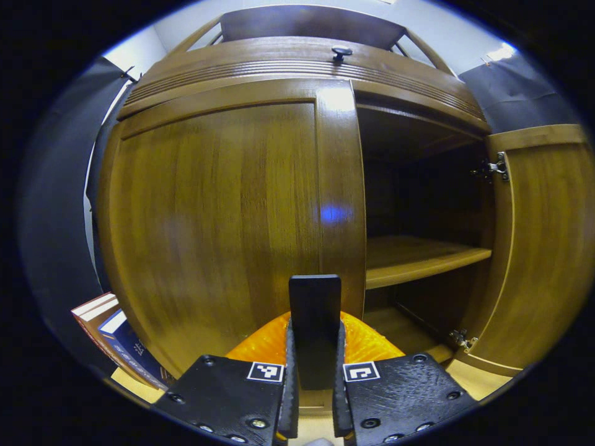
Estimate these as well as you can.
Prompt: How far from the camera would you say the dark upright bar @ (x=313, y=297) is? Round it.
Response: About 10 centimetres

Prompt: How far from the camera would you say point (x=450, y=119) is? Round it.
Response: About 17 centimetres

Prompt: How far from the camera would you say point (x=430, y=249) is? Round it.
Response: About 27 centimetres

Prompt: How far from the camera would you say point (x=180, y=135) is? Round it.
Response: About 13 centimetres

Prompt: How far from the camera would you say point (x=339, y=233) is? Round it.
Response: About 13 centimetres

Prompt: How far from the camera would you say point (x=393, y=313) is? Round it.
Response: About 47 centimetres

